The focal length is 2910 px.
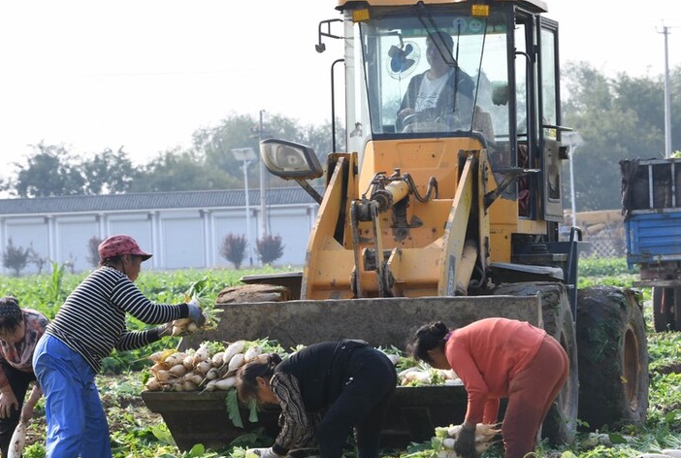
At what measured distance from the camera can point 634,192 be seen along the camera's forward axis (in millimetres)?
38600

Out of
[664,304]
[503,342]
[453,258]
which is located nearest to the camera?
[503,342]

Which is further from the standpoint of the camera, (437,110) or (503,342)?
(437,110)

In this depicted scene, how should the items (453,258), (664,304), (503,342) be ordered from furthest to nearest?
(664,304), (453,258), (503,342)

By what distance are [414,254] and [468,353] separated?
346cm

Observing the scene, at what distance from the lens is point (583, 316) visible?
22129 millimetres

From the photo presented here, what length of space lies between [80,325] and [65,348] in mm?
188

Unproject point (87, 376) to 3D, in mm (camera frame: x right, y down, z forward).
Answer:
(-1579, 919, 18241)

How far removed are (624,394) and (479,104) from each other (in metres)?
2.43

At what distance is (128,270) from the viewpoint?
1852 centimetres

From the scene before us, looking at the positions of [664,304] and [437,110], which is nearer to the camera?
[437,110]

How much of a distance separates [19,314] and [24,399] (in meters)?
1.18

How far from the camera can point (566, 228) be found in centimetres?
2681

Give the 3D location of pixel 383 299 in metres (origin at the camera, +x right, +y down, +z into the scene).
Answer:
(0.28, 0.46, 19.04)

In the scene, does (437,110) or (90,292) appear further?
(437,110)

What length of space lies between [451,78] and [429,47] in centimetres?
29

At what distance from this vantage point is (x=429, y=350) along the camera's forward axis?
1700cm

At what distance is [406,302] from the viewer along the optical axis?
61.9 ft

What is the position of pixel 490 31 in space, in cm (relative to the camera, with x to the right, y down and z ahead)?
(113, -148, 2192)

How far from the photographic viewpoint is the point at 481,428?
16842 millimetres

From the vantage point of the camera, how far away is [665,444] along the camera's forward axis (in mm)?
18406

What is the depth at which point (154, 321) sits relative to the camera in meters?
18.0

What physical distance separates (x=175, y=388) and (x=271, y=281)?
350cm
